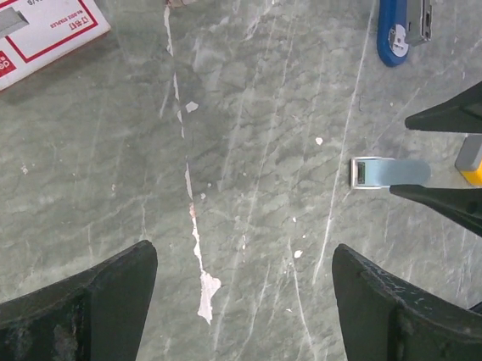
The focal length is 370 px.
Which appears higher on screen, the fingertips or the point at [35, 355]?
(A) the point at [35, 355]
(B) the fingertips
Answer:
(B)
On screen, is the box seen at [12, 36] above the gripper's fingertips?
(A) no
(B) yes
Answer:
(B)
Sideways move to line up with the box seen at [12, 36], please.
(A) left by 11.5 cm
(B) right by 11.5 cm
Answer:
(A)
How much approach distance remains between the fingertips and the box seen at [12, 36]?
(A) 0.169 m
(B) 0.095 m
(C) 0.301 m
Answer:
(B)
